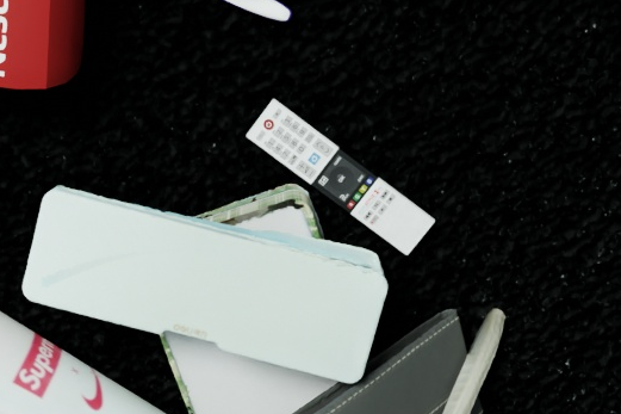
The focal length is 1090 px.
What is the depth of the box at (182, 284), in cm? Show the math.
Endpoints: (32, 235), (377, 323)
True size ~ 20.0 cm
Size in the image = sqrt((377 - 32)**2 + (323 - 235)**2) = 356 px
Distance from the camera = focal length * true size / size in the image = 1090 * 20.0 / 356 = 61.2 cm
